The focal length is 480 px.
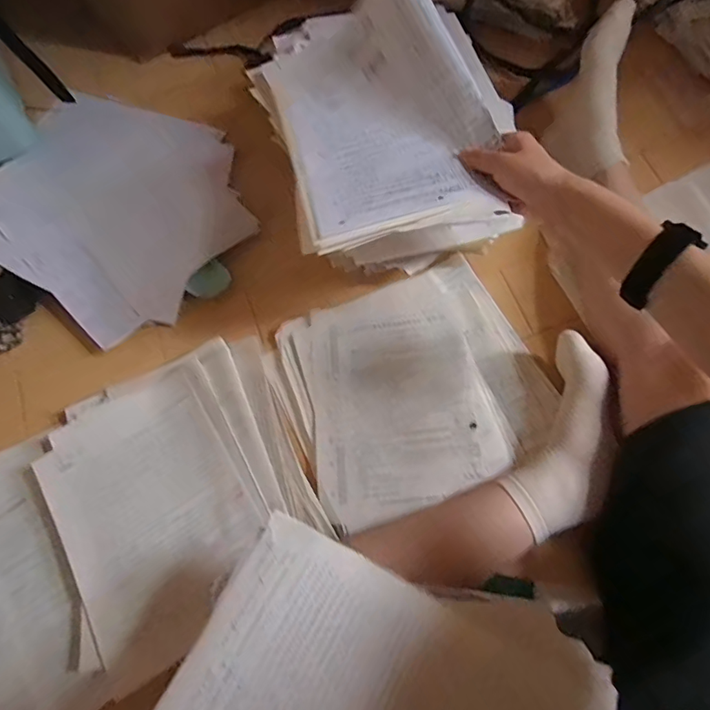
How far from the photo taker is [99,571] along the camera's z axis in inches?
21.08

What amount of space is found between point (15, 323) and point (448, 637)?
25.38 inches

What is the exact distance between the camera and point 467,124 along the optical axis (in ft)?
1.509

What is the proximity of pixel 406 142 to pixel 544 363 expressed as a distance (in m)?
0.301

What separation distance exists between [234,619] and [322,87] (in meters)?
0.529

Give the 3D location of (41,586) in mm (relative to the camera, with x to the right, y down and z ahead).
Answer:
(-344, 257, 571)

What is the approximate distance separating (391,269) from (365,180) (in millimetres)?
184

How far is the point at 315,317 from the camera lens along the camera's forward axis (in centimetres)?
62.4

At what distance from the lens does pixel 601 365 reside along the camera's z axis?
498 mm

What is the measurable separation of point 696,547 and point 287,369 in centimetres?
46.6

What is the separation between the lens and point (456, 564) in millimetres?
476

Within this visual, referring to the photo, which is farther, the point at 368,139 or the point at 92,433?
the point at 92,433

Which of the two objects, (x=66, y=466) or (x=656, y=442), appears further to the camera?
(x=66, y=466)

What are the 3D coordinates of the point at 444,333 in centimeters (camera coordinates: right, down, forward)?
(11.4, -2.7, 59.6)

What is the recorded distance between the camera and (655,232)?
348 millimetres

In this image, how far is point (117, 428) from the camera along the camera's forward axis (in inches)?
23.14

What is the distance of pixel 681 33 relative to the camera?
70.3 centimetres

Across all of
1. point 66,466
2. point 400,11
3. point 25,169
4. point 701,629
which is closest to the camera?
point 701,629

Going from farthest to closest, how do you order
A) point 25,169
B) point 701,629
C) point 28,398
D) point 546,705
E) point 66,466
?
point 25,169 → point 28,398 → point 66,466 → point 701,629 → point 546,705

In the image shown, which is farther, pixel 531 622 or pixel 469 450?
pixel 469 450

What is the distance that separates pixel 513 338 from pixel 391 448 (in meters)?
0.206

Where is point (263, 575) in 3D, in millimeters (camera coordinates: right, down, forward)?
(-71, 177, 396)

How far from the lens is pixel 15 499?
0.621 metres
